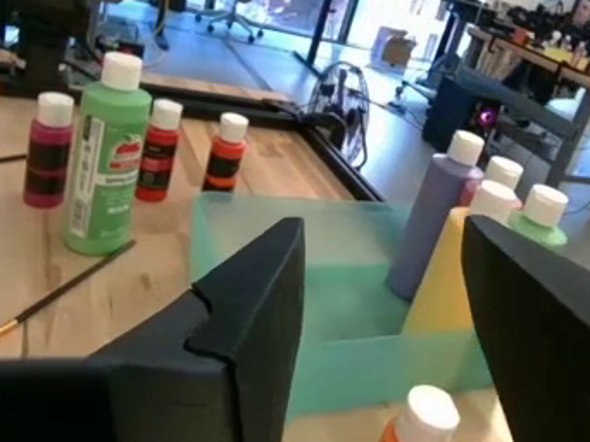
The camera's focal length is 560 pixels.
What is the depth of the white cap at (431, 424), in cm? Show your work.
Actual span ≈ 2.4 cm
Edges: (402, 410), (450, 434)
Span in the image = √((450 - 402)² + (434 - 410)²) = 54 px
Distance = focal length · actual span / span in the image = 560 · 2.4 / 54 = 24.9 cm
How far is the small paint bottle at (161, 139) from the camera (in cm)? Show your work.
Actual span ≈ 10.4 cm
Edges: (149, 201), (170, 100)
Span in the image = √((170 - 149)² + (201 - 100)²) = 103 px
Distance = focal length · actual span / span in the image = 560 · 10.4 / 103 = 56.5 cm
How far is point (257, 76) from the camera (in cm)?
396.7
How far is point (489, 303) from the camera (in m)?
0.094
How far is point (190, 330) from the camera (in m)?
0.063
